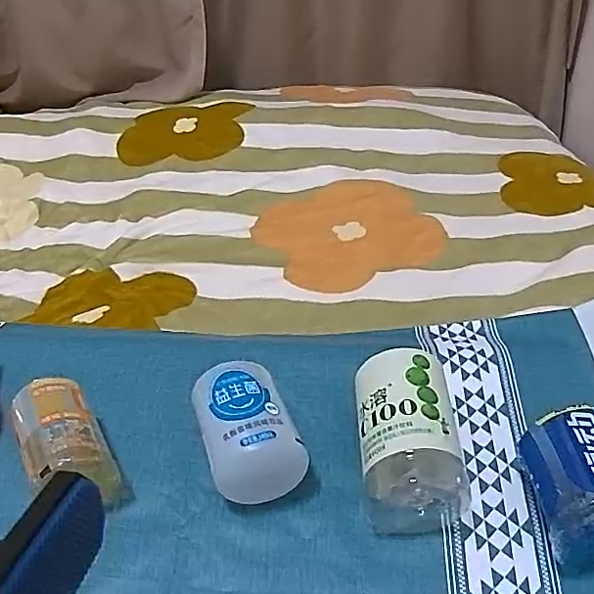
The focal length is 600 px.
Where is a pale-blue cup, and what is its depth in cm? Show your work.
Position in the image: (248, 431)
Opposite edges: (217, 365), (275, 500)
Size in the image = sqrt((275 - 217)^2 + (500 - 365)^2) = 147 px
True size: about 9.3 cm
Depth = focal length * true size / size in the image = 600 * 9.3 / 147 = 38.0 cm
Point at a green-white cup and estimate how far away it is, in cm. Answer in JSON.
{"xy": [409, 426], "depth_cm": 34.8}
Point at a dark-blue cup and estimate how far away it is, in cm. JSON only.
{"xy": [580, 475], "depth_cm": 32.4}
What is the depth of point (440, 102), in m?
1.304
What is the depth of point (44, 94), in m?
1.364
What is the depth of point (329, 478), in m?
0.390
